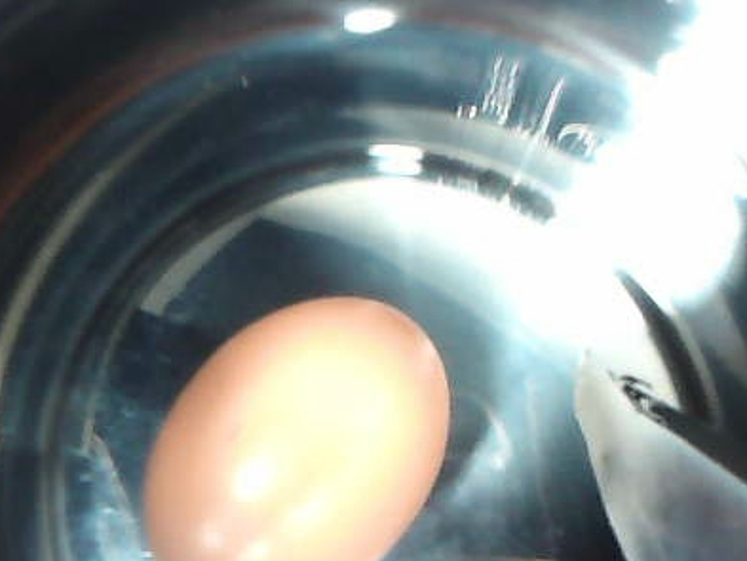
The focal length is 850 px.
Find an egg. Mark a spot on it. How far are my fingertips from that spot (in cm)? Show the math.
Where the fingertips would meet: at (291, 390), depth ≈ 13.4 cm
Egg: at (297, 457), depth ≈ 12.6 cm
Forward = object depth − fingertip depth = 12.6 − 13.4 = -0.8 cm
Right of the fingertips ≈ 0.1 cm
Down from the fingertips ≈ 0.8 cm
Straight-line distance = √(forward² + right² + down²) = √((-0.8)² + 0.1² + 0.8²) = 1.1 cm
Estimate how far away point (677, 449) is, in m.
0.102
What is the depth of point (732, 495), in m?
0.092
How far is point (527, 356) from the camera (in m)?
0.183
